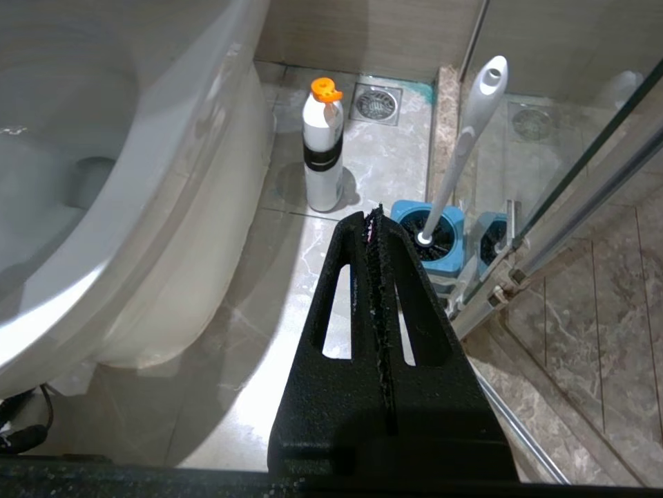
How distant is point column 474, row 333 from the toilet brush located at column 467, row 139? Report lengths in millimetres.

About 345 millimetres

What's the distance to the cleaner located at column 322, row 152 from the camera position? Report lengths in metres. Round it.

About 0.64 metres

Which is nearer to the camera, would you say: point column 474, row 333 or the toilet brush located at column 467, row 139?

The toilet brush located at column 467, row 139

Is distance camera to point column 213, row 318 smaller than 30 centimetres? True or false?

False

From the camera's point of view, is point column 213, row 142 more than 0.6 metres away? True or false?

False

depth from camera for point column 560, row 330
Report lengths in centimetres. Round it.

About 68 centimetres

